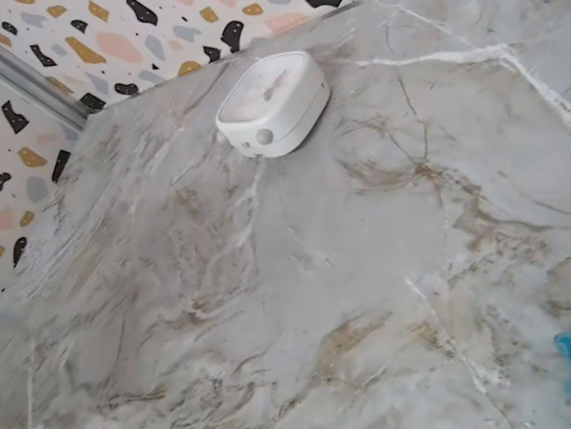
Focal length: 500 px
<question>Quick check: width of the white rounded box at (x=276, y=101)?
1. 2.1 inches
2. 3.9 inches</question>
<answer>2</answer>
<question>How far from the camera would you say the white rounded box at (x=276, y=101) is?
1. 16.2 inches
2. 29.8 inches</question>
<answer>1</answer>
